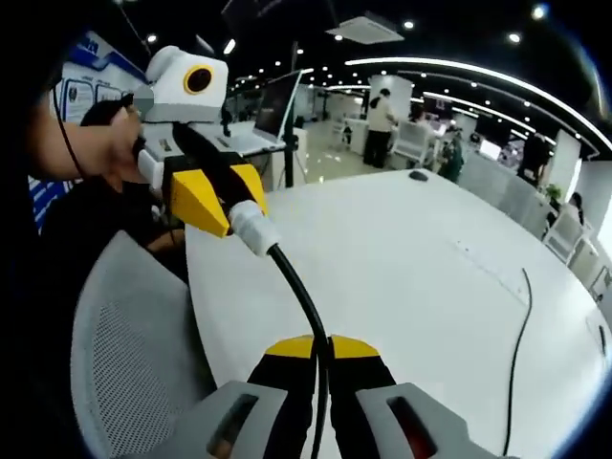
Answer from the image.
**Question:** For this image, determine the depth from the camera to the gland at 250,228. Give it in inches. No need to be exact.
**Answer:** About 4 inches.

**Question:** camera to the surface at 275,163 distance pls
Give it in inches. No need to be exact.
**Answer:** About 79 inches.

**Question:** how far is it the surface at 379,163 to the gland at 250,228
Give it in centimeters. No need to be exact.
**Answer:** About 381 centimeters.

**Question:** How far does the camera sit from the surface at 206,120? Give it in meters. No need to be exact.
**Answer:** About 0.14 meters.

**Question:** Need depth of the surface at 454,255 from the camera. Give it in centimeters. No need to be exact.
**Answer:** About 41 centimeters.

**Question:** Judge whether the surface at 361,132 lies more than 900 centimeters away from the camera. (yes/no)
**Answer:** No.

